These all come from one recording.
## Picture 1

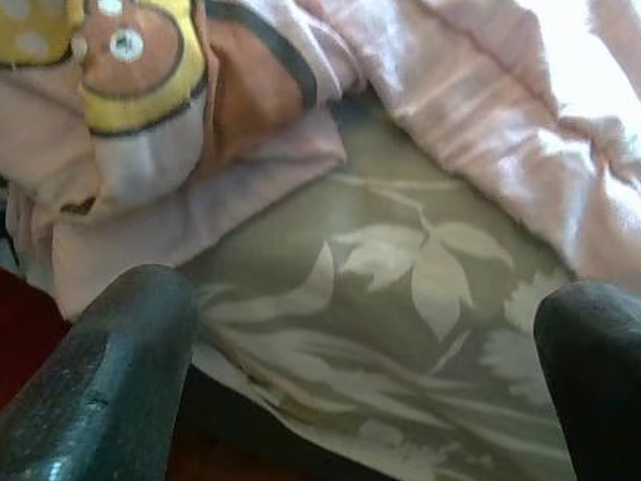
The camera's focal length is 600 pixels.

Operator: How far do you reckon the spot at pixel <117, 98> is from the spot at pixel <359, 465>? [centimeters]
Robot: 36.5 centimeters
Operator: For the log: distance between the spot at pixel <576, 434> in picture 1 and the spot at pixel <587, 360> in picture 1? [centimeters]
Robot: 1.2 centimeters
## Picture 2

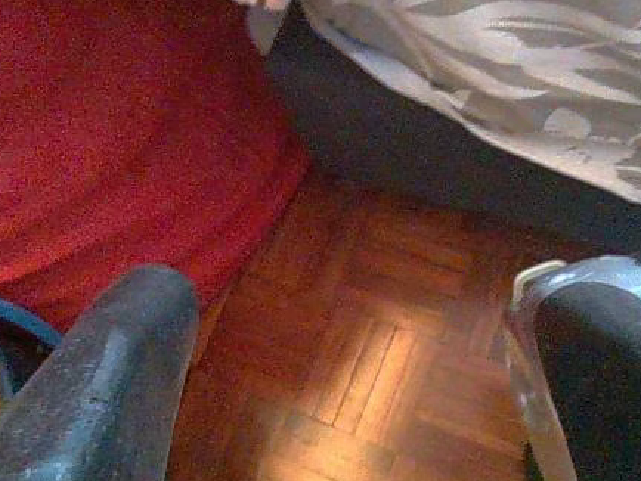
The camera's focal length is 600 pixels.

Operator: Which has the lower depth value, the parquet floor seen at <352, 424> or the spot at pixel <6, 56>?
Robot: the spot at pixel <6, 56>
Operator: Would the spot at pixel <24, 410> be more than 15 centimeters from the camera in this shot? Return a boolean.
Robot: false
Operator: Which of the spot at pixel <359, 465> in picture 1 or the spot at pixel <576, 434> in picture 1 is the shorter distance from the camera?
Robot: the spot at pixel <576, 434> in picture 1
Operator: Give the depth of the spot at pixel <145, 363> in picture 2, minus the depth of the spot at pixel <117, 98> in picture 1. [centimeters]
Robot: -16.9 centimeters
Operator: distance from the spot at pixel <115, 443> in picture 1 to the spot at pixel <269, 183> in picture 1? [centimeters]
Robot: 24.5 centimeters
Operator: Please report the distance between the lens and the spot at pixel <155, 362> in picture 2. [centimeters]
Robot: 7.6 centimeters
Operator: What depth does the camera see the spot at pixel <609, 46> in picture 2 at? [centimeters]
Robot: 33.7 centimeters
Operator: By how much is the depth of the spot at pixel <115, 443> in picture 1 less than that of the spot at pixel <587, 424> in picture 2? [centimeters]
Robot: 2.2 centimeters
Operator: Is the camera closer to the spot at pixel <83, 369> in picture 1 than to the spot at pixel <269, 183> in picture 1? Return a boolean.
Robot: true
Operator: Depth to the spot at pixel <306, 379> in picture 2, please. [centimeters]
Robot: 65.3 centimeters
